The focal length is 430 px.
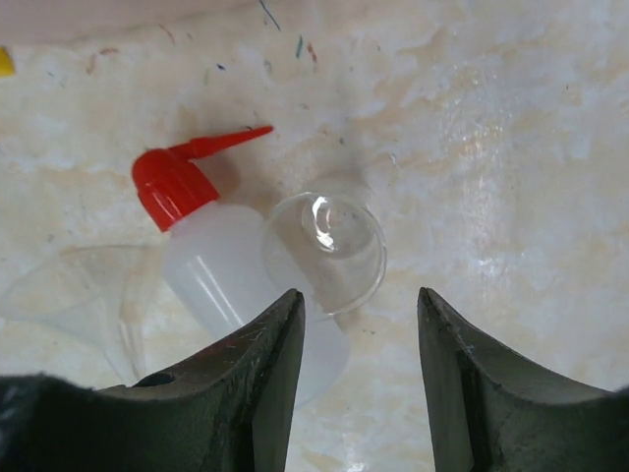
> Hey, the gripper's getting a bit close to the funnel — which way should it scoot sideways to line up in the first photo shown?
left
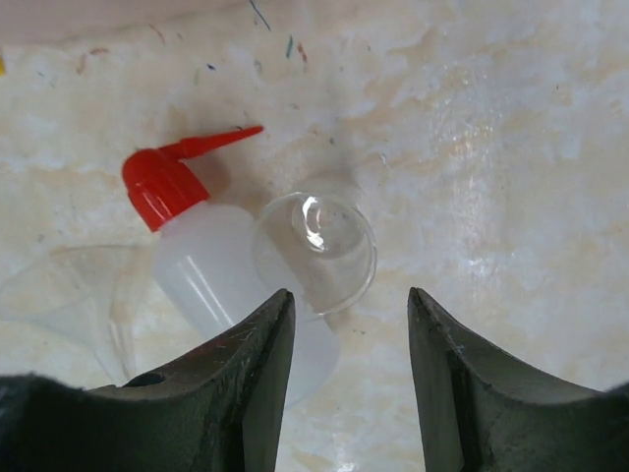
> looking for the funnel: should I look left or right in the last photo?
left
